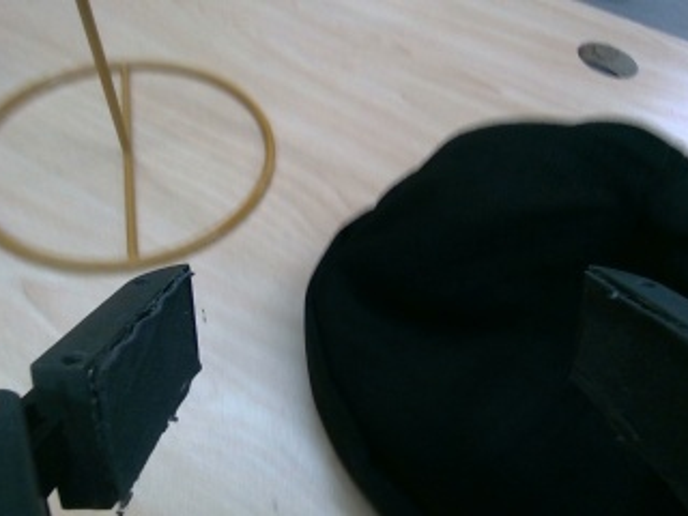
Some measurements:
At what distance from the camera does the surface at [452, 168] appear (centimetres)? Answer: 16.4 centimetres.
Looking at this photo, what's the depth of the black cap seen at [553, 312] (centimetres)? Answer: 15.0 centimetres.
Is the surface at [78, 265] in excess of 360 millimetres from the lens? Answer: No.
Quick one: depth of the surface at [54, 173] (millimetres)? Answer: 244 millimetres.
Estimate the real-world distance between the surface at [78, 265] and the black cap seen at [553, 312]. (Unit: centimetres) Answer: 20.1 centimetres.
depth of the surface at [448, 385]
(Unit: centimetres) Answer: 16.0 centimetres.
